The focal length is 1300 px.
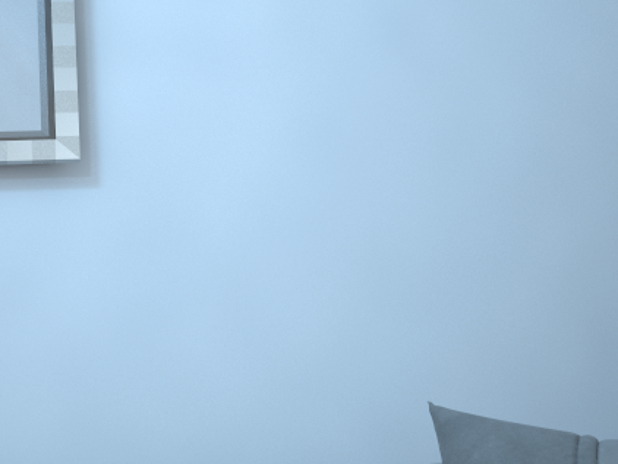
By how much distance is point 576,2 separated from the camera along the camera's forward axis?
223cm

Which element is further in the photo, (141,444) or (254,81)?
(254,81)

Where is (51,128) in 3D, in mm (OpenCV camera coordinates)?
(-392, -158, 1959)

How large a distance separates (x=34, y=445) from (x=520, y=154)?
35.6 inches

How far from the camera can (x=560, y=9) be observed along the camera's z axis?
87.5 inches

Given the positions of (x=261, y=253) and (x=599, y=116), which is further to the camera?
(x=599, y=116)

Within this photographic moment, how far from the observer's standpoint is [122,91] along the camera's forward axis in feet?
6.65

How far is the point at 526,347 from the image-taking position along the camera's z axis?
210 centimetres

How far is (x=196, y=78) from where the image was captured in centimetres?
206

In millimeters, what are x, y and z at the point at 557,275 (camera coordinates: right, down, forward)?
(399, 69, 2132)

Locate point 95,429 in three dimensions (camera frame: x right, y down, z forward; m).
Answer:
(-0.31, 0.29, 1.93)

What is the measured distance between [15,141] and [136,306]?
311 mm

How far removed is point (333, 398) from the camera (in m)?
2.01

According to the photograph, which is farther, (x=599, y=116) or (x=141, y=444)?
(x=599, y=116)

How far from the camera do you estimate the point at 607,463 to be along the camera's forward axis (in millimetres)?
1230

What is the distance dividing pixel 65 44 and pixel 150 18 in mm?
155

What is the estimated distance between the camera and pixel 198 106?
2.05 m

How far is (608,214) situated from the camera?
7.13 ft

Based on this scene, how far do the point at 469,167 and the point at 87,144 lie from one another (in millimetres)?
621

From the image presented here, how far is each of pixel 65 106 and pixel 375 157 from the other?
504 millimetres

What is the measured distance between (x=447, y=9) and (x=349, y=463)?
0.76 metres
